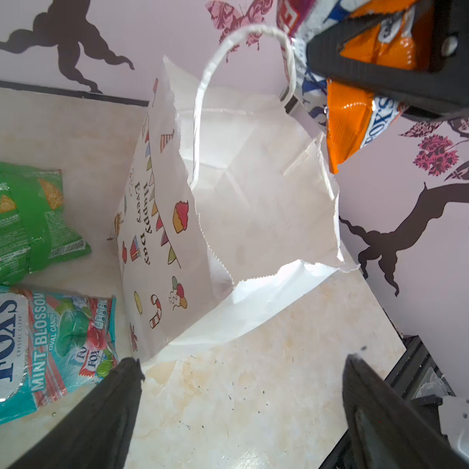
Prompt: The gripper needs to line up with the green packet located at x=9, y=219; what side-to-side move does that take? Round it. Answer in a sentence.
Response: My estimate is 0.26 meters to the left.

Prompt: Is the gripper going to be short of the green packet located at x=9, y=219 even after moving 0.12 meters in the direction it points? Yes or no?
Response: Yes

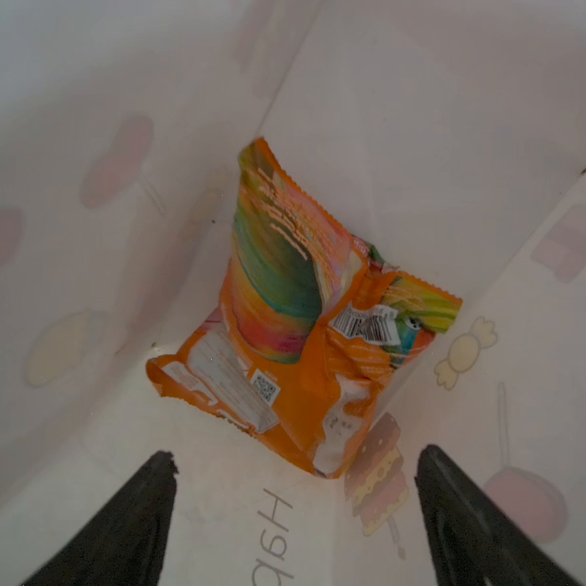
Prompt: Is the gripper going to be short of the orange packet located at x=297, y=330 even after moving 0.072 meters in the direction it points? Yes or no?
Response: No

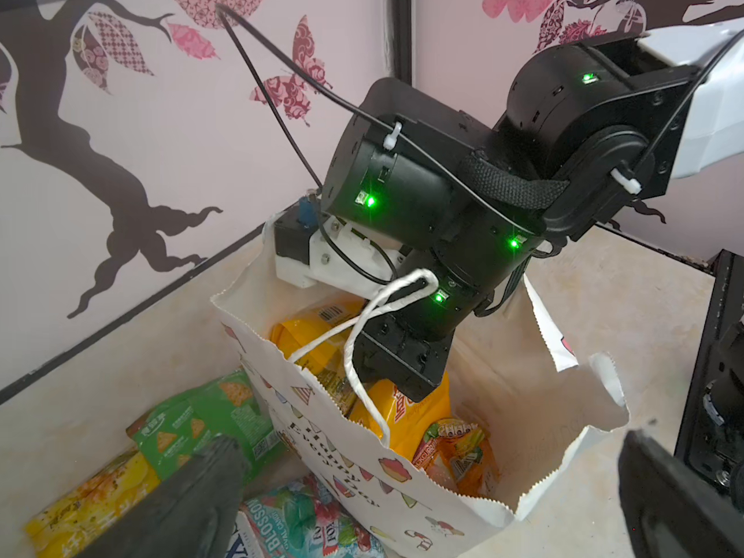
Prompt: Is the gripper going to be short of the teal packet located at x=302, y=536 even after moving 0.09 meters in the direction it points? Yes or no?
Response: Yes

